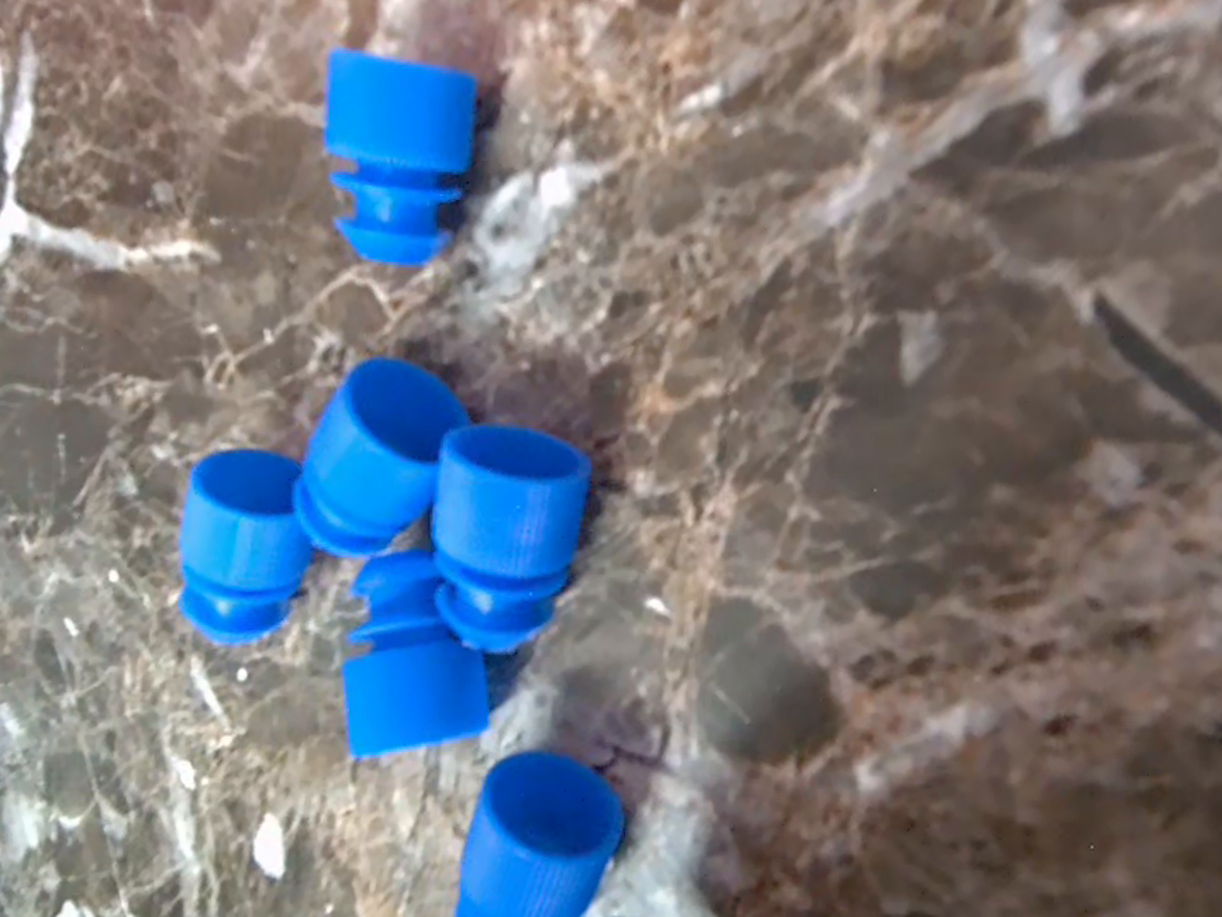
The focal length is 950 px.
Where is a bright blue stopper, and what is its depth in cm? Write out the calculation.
Position in the image: (238, 528)
Edges: (245, 450), (245, 641)
Size in the image = 641 − 450 = 191 px
Real size ≈ 2.3 cm
Depth = focal length × real size ÷ size in the image = 950 × 2.3 ÷ 191 = 11.4 cm
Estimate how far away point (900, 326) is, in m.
0.092
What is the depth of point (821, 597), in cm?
9.7
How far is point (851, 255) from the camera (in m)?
0.094
